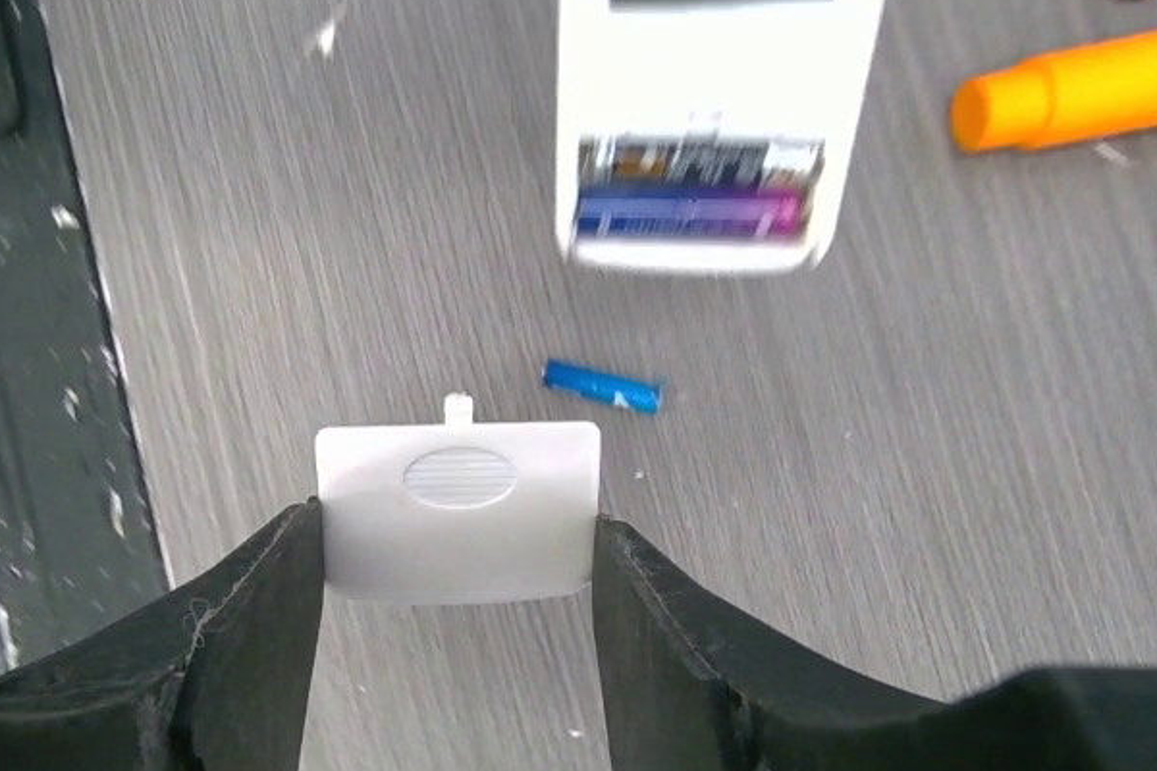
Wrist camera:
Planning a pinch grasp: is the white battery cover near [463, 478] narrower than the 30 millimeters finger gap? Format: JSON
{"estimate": false}
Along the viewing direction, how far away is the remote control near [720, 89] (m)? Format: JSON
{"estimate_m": 0.146}
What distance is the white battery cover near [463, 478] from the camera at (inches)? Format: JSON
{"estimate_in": 5.7}
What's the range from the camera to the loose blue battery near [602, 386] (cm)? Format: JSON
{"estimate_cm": 29.4}
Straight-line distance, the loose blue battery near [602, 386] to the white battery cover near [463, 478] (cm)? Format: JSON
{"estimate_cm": 15.9}
